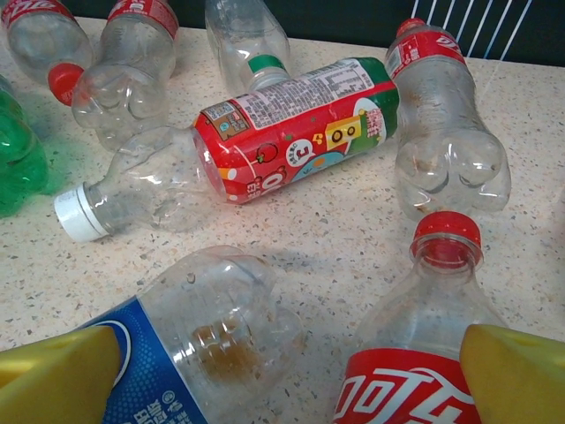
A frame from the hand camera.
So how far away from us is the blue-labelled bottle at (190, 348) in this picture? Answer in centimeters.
Approximately 10.9 cm.
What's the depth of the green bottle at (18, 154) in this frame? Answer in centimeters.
Approximately 19.7 cm.
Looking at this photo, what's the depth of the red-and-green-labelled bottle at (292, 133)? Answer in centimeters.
Approximately 19.5 cm.
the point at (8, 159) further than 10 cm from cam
Yes.
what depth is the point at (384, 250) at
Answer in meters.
Approximately 0.206 m.
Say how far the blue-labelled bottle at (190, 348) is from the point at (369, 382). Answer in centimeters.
Approximately 5.8 cm.
